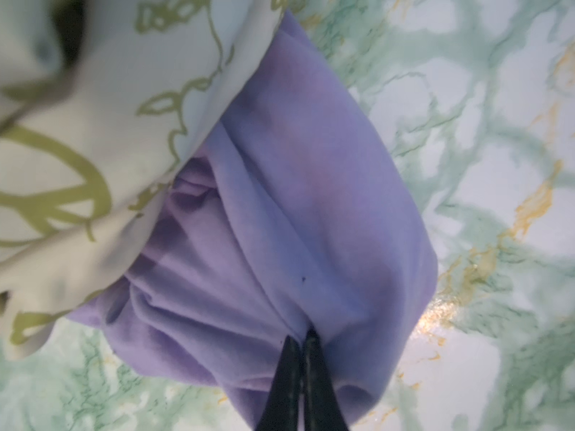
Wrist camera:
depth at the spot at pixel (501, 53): 0.112 metres.
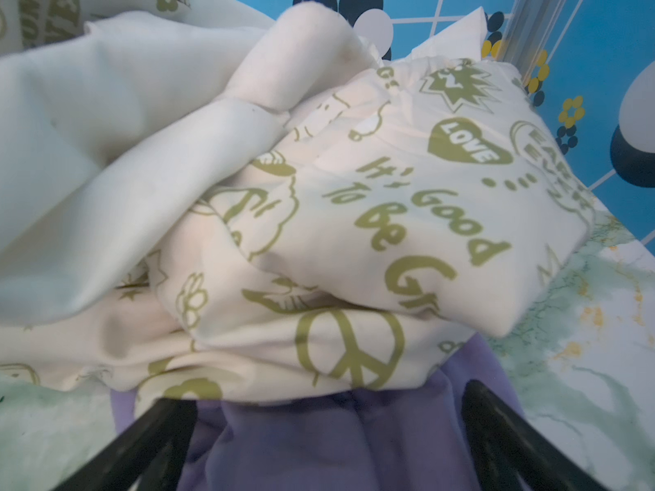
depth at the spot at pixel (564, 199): 0.091 metres.
